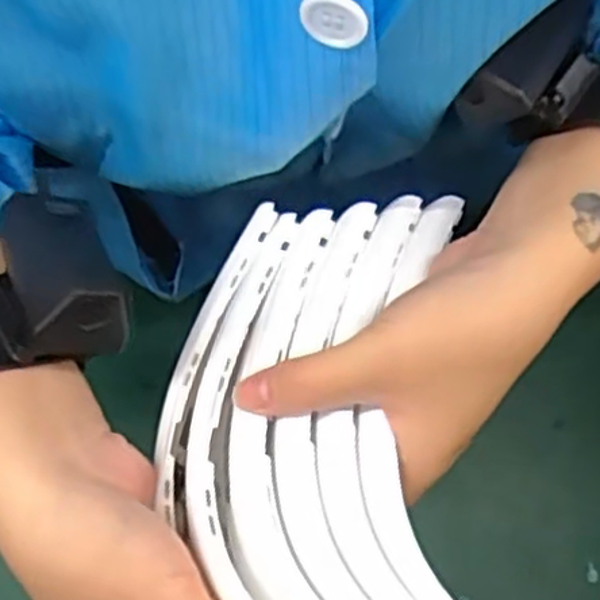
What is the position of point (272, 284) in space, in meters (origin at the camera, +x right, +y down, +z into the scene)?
(-0.011, -0.006, 0.365)

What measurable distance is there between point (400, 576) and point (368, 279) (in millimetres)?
115

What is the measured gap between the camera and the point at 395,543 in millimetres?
314

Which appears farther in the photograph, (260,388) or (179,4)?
(260,388)

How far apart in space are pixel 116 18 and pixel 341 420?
0.513 feet

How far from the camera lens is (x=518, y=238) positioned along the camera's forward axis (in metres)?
0.321

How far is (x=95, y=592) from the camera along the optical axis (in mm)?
293

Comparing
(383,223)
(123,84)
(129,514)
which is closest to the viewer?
(129,514)

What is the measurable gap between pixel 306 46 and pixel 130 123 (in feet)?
0.358

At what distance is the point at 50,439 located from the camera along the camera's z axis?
0.307 meters

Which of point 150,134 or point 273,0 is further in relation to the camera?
point 150,134

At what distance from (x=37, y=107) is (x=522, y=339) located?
0.209 m

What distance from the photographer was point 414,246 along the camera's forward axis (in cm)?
37.5

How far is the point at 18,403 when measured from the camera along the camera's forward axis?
31.0 centimetres

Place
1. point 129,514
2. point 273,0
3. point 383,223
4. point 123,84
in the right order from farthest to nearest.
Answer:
1. point 383,223
2. point 123,84
3. point 129,514
4. point 273,0

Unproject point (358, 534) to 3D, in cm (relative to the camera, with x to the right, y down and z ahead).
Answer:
(2.1, 8.2, 31.6)

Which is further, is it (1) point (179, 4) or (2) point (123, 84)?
(2) point (123, 84)

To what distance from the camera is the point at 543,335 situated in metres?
0.321

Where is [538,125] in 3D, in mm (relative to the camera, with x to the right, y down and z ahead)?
(93, -68, 355)

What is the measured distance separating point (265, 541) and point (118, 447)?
6.3cm

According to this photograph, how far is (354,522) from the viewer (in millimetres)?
318

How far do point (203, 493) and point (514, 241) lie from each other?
142mm

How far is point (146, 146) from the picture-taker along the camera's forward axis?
0.364m
